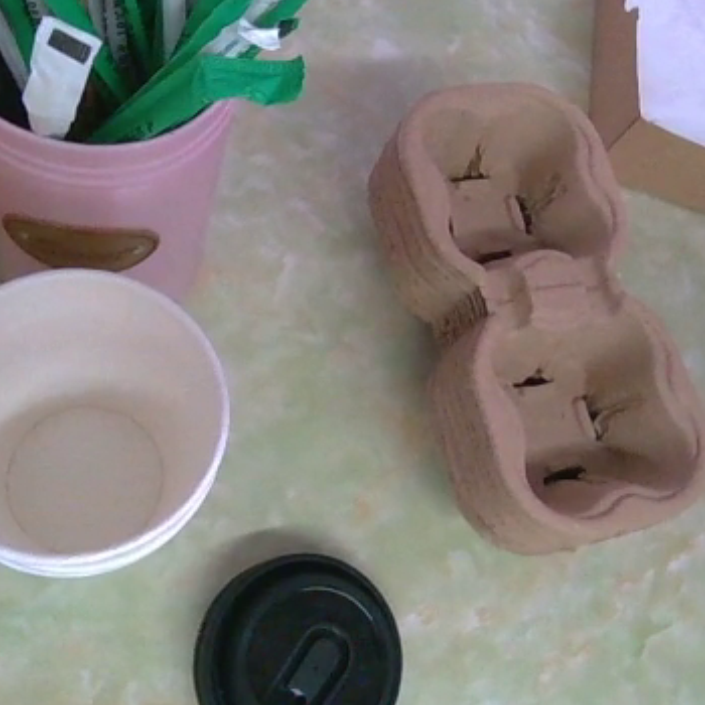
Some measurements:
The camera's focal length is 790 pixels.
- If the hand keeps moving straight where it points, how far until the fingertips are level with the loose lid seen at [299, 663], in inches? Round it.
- Looks like 6 inches.
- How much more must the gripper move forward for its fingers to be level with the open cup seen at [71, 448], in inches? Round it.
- Roughly 8 inches ahead of the tips.
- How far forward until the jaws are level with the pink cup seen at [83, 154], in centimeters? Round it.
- It's 17 centimeters.
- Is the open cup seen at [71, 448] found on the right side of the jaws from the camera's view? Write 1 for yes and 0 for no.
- 0
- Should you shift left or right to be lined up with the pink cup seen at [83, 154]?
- Left, I think.
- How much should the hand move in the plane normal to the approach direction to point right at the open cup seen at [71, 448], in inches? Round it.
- Move the gripper 5 inches left and 5 inches down.
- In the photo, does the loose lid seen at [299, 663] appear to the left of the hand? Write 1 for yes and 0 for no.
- 1
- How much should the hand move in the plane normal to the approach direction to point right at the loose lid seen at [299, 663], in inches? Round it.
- Go 1 inch left and 8 inches down.
